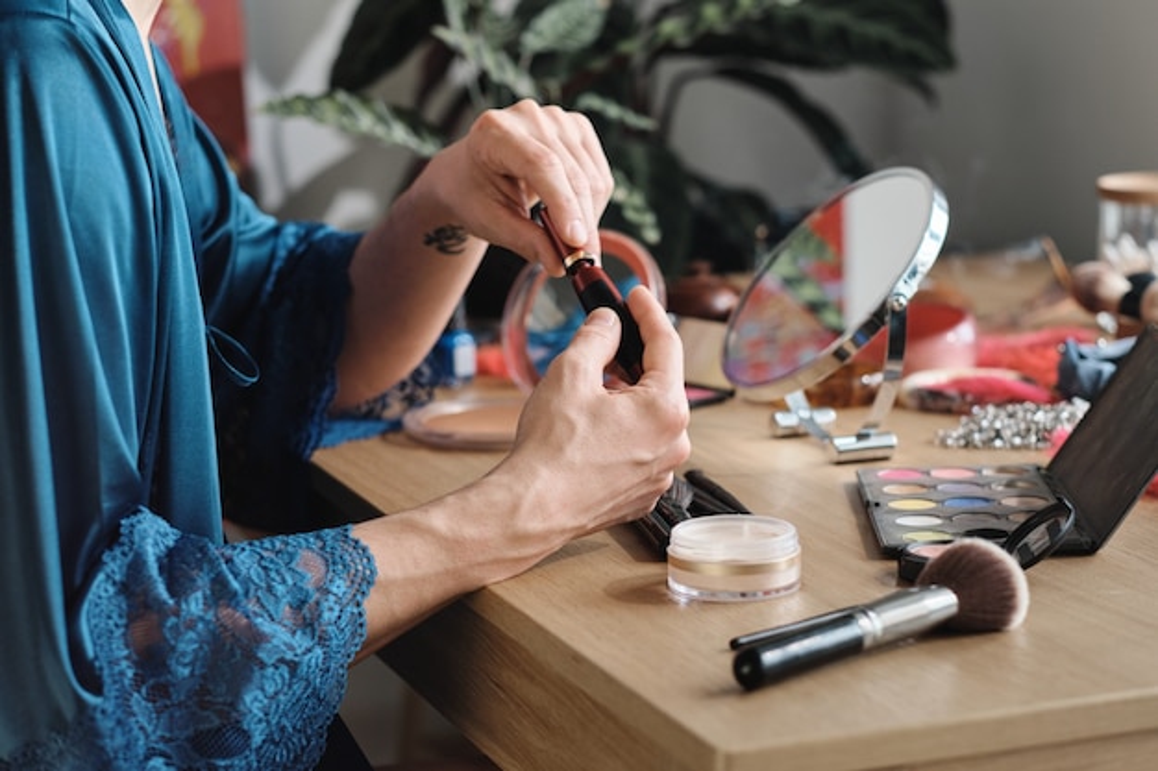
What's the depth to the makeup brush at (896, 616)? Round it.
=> 1.11 m
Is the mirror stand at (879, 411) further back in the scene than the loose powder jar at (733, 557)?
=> yes
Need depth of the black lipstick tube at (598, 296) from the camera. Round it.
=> 1.32 m
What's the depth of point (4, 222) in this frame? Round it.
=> 1.13 m
